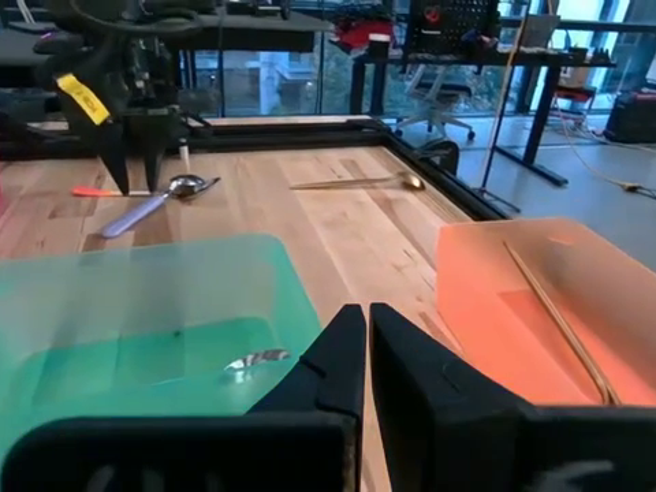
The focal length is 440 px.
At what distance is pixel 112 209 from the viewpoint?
0.479 meters

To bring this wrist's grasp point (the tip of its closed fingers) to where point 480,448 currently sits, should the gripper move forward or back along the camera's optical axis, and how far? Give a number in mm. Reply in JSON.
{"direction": "back", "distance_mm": 64}

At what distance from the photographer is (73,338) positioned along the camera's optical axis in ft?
0.986

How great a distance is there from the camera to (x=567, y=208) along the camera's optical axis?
2.665 meters

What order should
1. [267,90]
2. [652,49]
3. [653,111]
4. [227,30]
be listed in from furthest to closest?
[652,49] → [653,111] → [267,90] → [227,30]

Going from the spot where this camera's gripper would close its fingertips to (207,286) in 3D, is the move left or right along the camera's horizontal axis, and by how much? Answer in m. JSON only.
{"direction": "left", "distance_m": 0.097}

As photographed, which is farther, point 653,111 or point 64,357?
point 653,111

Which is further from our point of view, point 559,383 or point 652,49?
point 652,49

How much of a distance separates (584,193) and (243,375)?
320.1 centimetres

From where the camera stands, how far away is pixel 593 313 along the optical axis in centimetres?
33.7

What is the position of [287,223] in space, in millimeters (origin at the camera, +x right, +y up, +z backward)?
(-43, 24, -477)

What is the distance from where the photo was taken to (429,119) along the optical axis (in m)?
3.566

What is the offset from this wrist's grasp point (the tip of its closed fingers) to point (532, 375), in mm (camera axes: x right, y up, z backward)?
(100, -51, -129)

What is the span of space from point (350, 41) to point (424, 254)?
2.296 meters

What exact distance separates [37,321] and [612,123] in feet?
15.052

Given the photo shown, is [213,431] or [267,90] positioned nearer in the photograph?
[213,431]

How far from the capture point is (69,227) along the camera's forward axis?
1.447 feet

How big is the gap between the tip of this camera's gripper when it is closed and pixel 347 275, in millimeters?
293

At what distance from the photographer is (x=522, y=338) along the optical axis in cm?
24.6

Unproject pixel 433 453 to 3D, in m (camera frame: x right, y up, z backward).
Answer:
(0.014, -0.027, -0.059)

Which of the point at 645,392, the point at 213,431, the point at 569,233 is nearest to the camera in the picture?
the point at 213,431

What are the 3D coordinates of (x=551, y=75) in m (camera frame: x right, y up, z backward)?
(1.564, 1.193, -3.101)

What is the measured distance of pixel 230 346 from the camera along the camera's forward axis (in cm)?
31.3

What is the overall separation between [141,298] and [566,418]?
310 millimetres

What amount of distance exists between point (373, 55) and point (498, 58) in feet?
2.238

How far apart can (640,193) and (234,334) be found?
3.409m

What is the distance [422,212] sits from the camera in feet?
1.707
